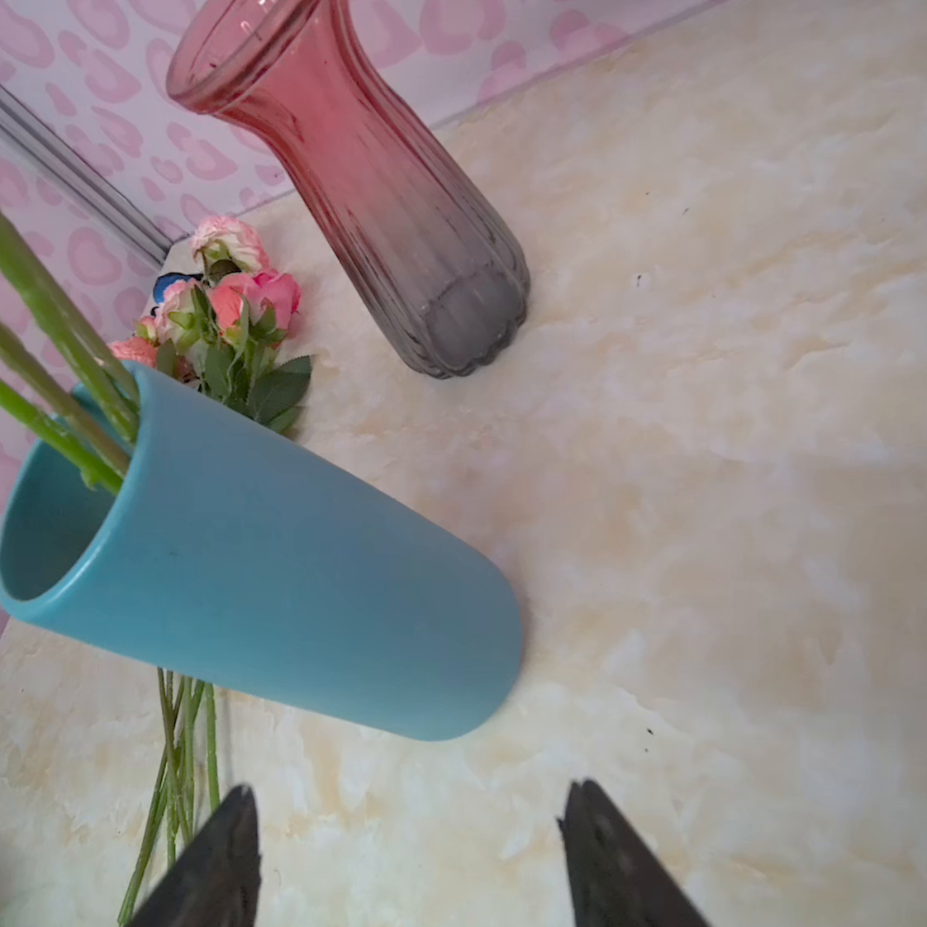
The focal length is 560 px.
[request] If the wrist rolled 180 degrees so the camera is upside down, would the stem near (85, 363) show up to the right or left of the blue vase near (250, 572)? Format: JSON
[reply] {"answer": "right"}
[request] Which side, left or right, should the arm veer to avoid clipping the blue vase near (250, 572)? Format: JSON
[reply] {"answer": "right"}
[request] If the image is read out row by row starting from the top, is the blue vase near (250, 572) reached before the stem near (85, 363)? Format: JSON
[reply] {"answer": "no"}
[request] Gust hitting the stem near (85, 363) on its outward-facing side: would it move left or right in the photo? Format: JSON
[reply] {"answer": "right"}
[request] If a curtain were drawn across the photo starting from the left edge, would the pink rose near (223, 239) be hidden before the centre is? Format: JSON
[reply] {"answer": "yes"}
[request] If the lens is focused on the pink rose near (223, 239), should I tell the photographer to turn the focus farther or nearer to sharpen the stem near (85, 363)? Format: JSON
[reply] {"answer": "nearer"}
